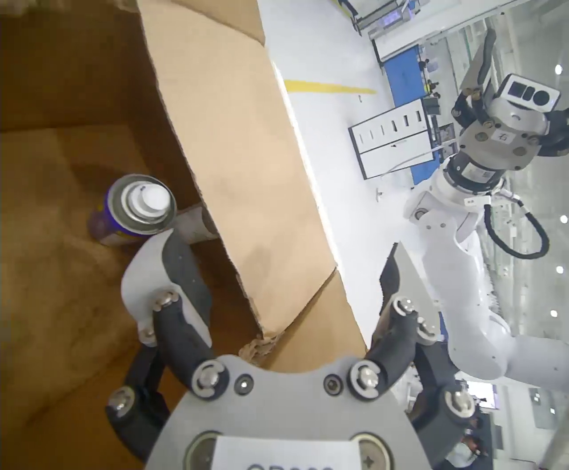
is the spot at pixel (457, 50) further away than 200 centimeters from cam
Yes
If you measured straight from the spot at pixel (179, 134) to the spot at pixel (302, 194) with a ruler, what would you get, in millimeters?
120 millimeters
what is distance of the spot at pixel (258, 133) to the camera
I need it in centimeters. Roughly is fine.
17 centimeters
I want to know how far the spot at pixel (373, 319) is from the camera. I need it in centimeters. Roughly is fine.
232 centimeters
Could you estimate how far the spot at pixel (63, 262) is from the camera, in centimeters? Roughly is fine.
17 centimeters
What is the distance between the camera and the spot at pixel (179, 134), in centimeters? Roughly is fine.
12 centimeters
